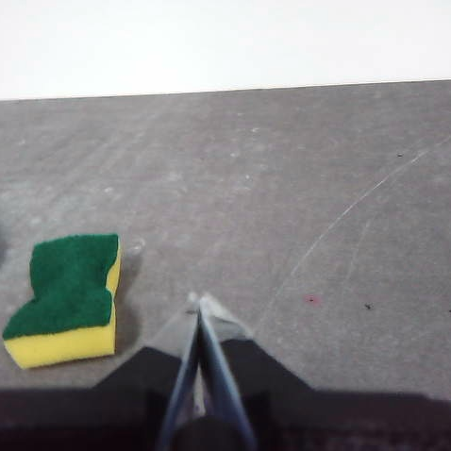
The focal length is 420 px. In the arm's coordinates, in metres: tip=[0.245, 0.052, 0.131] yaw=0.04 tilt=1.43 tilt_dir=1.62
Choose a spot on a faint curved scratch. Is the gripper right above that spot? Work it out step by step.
Faint curved scratch: pixel (405, 165)
Going straight down, the gripper lands: below the image
Offset right in the image ≈ 0.215 m
Offset up in the image ≈ 0.331 m
Image right, in the arm's axes = (cos(yaw), sin(yaw)) = (cos(0.04), sin(0.04)) = (0.999, 0.040)
Image up, in the arm's axes = (-sin(yaw), cos(yaw)) = (-0.040, 0.999)
Move = offset right × image right + offset up × image up = 0.215 × (0.999, 0.040) + 0.331 × (-0.040, 0.999) = (0.202, 0.339) m
Target = tip + move = (0.245, 0.052) + (0.202, 0.339) = (0.447, 0.391) m
Distance to move = √(0.202² + 0.339²) = 0.395 m
Lined up (within 0.02 m)? 0.395 ≥ 0.02, so no
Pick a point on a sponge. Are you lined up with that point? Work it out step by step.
Sponge: pixel (67, 321)
Going straight down, the gripper lands: below the image
Offset right in the image ≈ -0.089 m
Offset up in the image ≈ 0.099 m
Image right, in the arm's axes = (cos(yaw), sin(yaw)) = (cos(0.04), sin(0.04)) = (0.999, 0.040)
Image up, in the arm's axes = (-sin(yaw), cos(yaw)) = (-0.040, 0.999)
Move = offset right × image right + offset up × image up = -0.089 × (0.999, 0.040) + 0.099 × (-0.040, 0.999) = (-0.093, 0.095) m
Target = tip + move = (0.245, 0.052) + (-0.093, 0.095) = (0.152, 0.147) m
Distance to move = √((-0.093)² + 0.095²) = 0.133 m
Lined up (within 0.02 m)? 0.133 ≥ 0.02, so no
